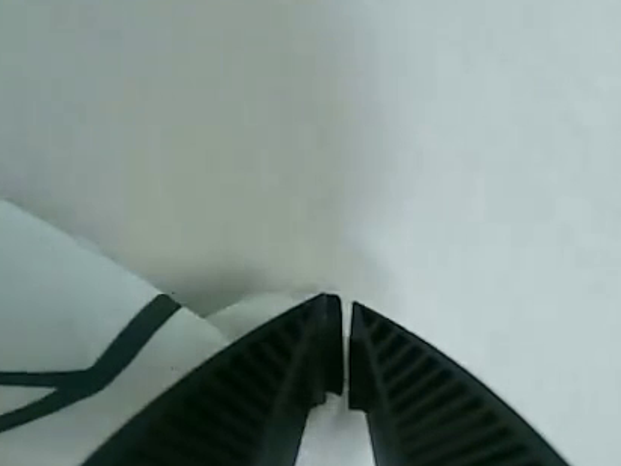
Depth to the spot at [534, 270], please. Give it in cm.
13.7

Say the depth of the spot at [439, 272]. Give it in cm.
13.8

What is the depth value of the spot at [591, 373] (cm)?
14.2

